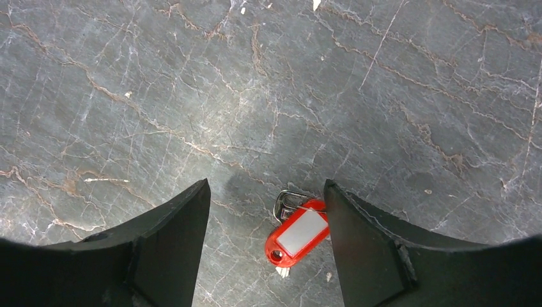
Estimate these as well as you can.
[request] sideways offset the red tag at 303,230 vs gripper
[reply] About 2.1 cm to the right.
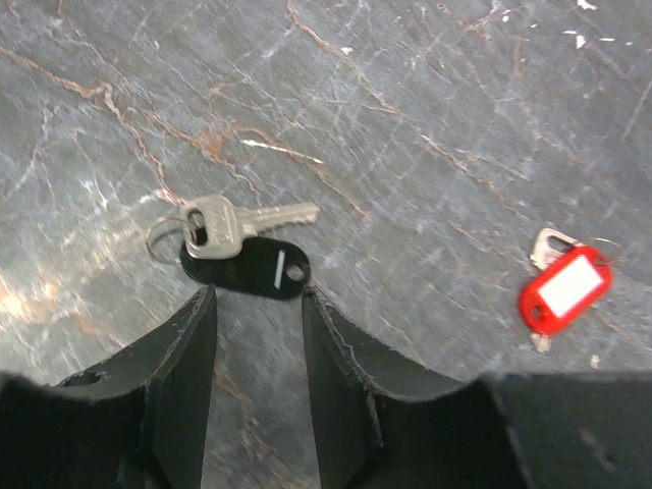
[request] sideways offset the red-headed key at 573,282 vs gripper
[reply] About 13.1 cm to the right.
